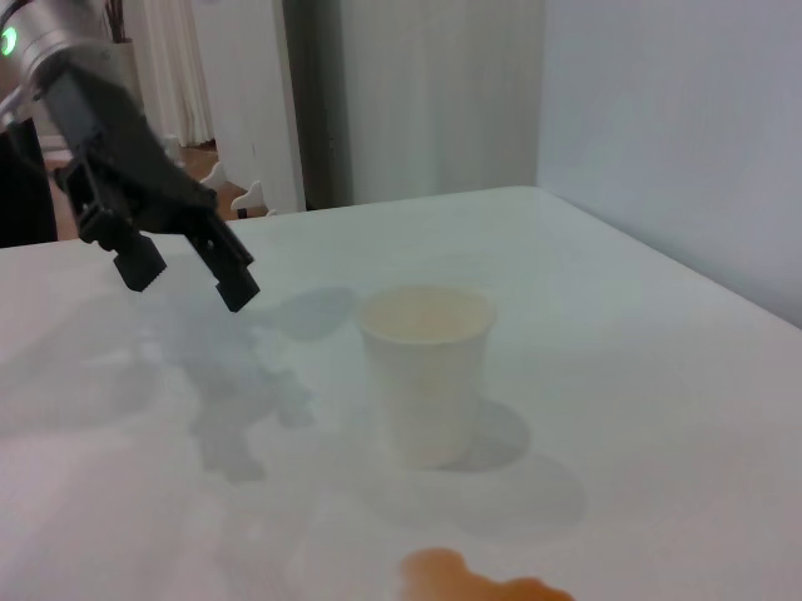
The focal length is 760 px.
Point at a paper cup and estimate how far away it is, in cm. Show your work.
Pixel: (441, 395)
Edges: (426, 286), (426, 467)
Size in pixels = 467 - 286 = 181 px
True size ≈ 9.7 cm
Distance = focal length · true size / size in pixels = 760 · 9.7 / 181 = 40.7 cm
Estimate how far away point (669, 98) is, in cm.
61.6
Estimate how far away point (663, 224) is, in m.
0.65
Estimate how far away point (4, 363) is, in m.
0.49
